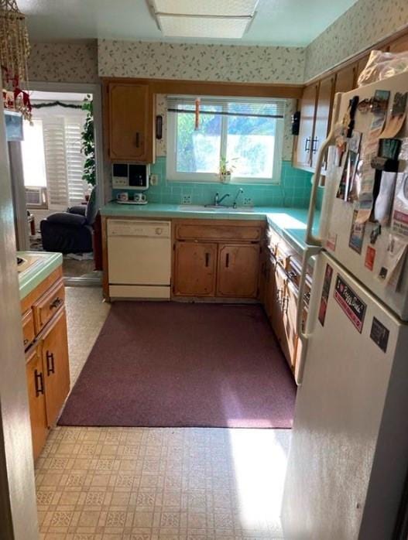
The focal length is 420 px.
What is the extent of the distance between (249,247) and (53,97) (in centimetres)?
466

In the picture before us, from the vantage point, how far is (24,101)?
199 cm

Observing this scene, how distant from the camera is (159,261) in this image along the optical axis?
4.11m

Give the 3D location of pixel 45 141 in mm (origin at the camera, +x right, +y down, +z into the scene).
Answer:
(-2646, -2136, 7051)

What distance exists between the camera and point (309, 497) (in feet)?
4.69

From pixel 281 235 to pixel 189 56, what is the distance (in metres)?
1.99

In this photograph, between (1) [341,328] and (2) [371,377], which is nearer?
(2) [371,377]

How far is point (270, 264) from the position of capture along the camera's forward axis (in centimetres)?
380

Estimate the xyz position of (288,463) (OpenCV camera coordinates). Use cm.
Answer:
(35, 80, 174)

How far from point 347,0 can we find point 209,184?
7.06ft

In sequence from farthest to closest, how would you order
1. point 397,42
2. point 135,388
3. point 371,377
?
point 135,388, point 397,42, point 371,377

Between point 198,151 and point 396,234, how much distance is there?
149 inches

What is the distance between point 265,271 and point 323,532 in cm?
290

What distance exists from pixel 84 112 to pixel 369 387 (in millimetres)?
6940

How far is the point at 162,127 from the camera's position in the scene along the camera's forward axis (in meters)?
4.37

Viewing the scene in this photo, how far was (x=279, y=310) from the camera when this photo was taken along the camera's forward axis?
3.37 metres

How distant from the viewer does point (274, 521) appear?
6.02 ft

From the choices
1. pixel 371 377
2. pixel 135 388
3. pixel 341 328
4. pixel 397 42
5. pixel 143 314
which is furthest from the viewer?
pixel 143 314

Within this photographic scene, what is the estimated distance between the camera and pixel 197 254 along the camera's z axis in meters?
4.10

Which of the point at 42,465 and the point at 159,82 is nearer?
the point at 42,465

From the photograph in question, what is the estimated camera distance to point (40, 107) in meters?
6.89

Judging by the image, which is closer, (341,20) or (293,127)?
(341,20)

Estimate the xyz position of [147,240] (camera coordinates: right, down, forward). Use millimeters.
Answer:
(-542, -286, 4055)
